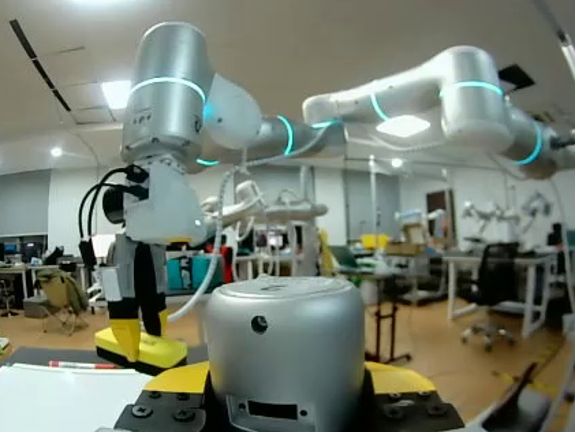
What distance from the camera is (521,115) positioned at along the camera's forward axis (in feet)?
1.384

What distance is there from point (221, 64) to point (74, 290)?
287.9 cm

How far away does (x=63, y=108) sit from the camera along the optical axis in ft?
8.184

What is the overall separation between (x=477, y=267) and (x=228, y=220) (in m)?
2.670

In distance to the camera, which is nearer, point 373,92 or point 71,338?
point 373,92

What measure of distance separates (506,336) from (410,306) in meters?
1.642

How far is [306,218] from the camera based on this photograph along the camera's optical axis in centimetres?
200.7

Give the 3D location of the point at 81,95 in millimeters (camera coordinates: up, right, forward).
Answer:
(1382, -2250, 2379)

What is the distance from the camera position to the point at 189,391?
0.248 ft

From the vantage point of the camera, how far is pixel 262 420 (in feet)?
0.217

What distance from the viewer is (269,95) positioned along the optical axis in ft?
10.295

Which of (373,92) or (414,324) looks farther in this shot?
(414,324)

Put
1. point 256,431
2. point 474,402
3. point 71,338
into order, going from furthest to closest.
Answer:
point 71,338 → point 474,402 → point 256,431

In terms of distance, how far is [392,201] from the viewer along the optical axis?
193.68 inches

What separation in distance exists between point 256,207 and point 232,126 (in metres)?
1.065

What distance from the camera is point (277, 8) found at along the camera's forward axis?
1.753 m

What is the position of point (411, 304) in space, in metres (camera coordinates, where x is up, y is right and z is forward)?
(-1.218, 1.751, 3.673)

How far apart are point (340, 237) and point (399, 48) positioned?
314.1 cm

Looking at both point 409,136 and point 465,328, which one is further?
point 409,136

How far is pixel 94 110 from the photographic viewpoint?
2.770 m

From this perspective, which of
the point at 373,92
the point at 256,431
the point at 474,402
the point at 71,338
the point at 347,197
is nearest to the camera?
the point at 256,431

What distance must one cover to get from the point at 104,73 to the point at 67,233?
2951 millimetres

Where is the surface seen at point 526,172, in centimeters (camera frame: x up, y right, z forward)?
(12.6, 60.3, 54.5)
